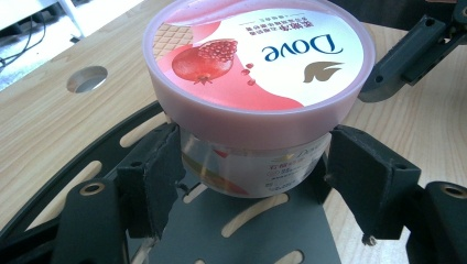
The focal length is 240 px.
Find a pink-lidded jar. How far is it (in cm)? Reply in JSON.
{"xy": [260, 63], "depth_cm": 8.2}
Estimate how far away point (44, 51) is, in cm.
149.2
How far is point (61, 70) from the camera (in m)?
0.306
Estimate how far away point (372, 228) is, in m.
0.069
